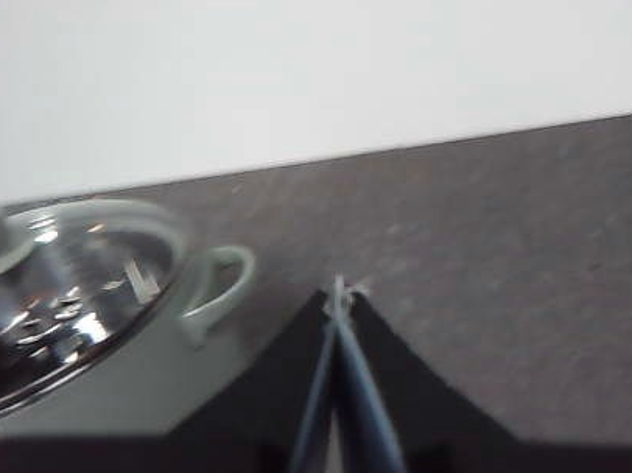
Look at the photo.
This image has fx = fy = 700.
Horizontally, the lid falls on this side of the gripper in the photo: left
To avoid the pot at (59, 319), the gripper should sidestep right.
